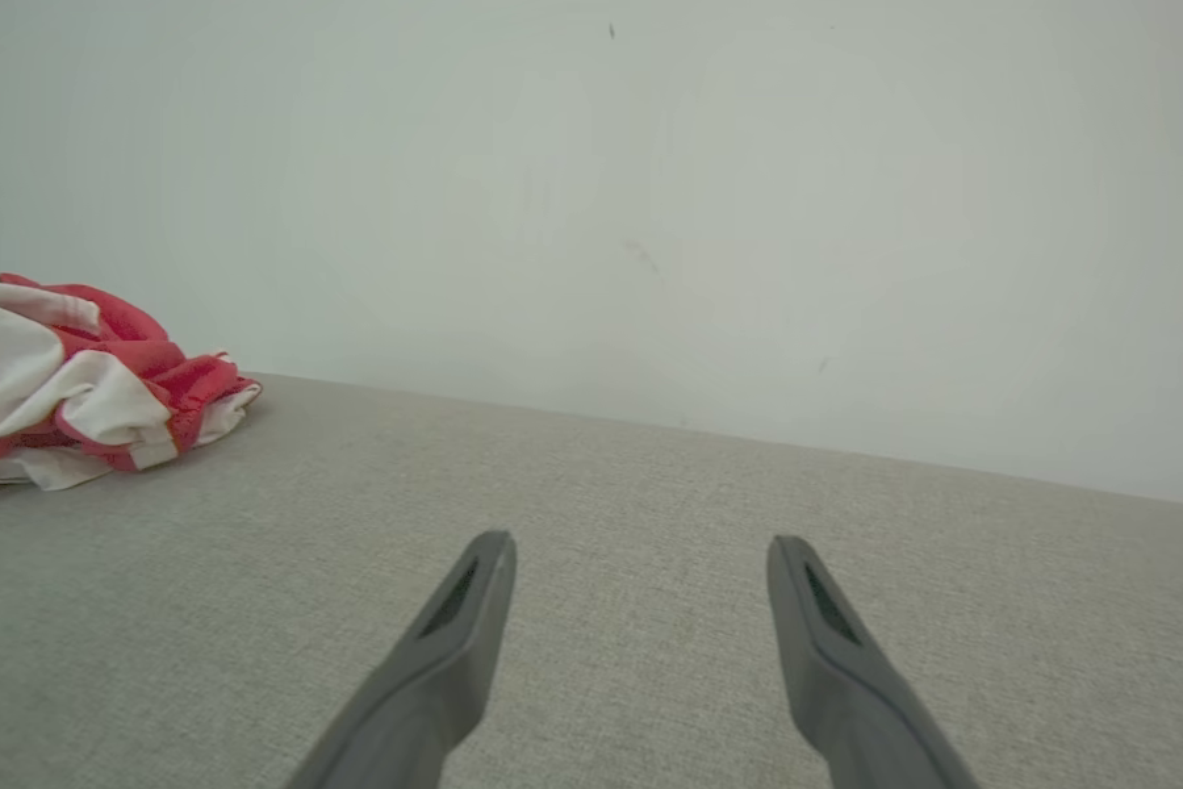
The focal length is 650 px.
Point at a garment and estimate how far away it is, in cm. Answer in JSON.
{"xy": [34, 383], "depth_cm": 30.9}
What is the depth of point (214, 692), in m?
0.22
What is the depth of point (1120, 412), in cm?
46.4
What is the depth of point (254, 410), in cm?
42.1
